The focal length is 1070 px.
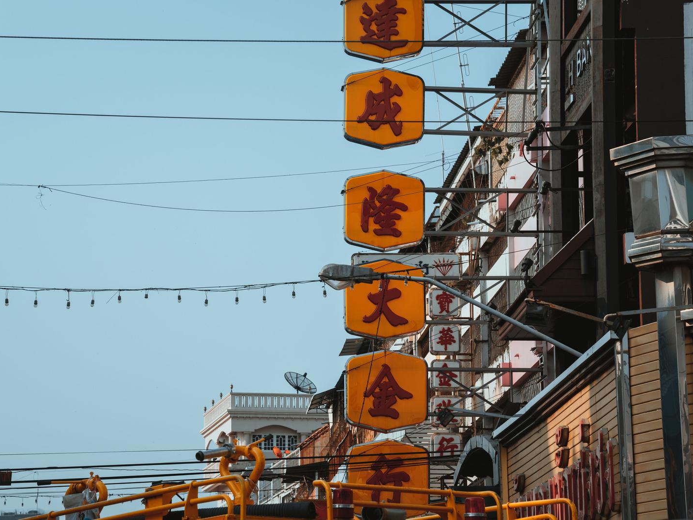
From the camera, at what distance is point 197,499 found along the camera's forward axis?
423 inches

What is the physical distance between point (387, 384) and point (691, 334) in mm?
17239

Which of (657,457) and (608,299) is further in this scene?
(608,299)

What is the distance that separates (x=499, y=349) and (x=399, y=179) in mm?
9382

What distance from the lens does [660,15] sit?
21179 mm

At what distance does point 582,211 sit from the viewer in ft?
82.5

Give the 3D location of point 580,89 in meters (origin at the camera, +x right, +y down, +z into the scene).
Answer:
(5.38, -3.91, 24.70)

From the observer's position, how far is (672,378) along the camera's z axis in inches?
498

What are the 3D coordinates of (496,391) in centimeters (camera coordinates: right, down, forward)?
(510, 449, 3655)

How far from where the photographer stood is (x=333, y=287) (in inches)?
980

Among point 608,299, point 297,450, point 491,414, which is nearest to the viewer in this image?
point 608,299

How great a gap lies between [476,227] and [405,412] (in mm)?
13585

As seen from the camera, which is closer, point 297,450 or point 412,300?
point 412,300

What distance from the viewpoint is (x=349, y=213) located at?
29.5 meters

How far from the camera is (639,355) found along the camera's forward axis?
13341 mm

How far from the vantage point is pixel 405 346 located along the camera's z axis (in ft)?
165

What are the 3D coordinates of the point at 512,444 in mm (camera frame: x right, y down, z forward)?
(3169, 3533, 20522)

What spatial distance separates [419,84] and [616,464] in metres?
17.3

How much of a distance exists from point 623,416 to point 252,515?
5.25 m

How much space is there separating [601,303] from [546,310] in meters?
1.44

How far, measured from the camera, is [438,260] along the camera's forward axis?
105 ft

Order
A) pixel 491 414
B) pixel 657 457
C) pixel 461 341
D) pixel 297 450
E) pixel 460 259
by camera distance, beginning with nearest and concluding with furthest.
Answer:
pixel 657 457 < pixel 491 414 < pixel 460 259 < pixel 461 341 < pixel 297 450

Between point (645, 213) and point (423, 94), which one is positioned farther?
point (423, 94)
